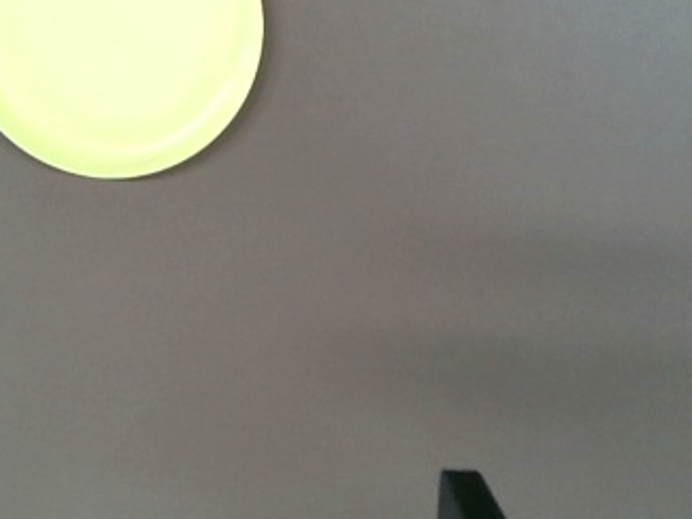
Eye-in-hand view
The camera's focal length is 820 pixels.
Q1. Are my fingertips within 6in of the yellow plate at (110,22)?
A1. No

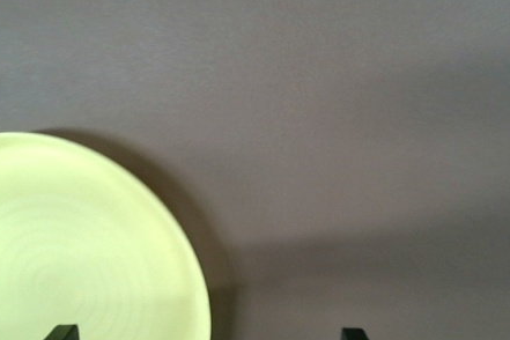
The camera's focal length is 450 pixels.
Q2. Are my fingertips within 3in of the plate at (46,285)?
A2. No

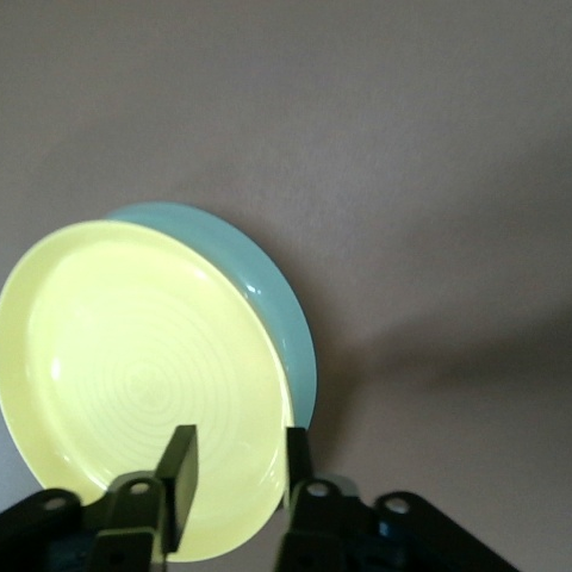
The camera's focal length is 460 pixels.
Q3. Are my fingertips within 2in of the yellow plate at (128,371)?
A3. No

